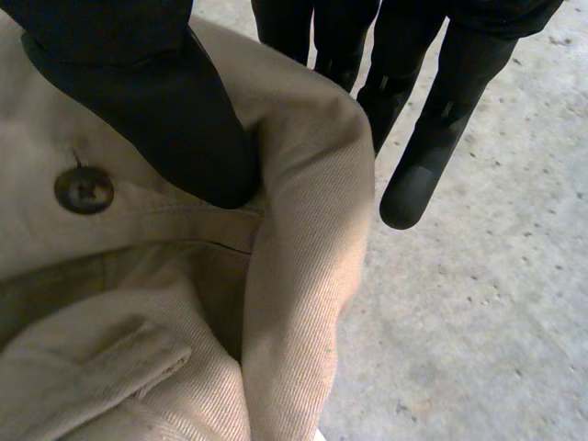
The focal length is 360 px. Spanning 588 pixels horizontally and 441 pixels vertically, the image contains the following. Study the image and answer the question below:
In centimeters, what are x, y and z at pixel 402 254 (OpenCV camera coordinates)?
(14.9, 5.0, 48.2)

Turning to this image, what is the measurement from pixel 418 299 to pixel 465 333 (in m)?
0.069

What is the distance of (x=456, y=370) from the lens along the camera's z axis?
17.73 inches

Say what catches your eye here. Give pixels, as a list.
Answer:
- dark button (84, 188)
- trousers (303, 277)

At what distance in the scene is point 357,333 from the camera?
0.484m

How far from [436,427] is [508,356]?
12.6cm

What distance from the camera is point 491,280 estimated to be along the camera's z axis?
1.483 ft

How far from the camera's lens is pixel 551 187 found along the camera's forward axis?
44.8 cm

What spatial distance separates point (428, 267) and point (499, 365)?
0.142 m

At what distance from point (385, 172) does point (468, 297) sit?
194 millimetres

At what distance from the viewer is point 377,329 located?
479mm

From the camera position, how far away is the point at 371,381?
473 millimetres

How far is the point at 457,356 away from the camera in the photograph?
452mm

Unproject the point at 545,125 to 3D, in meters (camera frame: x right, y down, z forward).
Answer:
(0.325, -0.118, 0.458)

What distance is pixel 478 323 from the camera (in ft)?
1.477
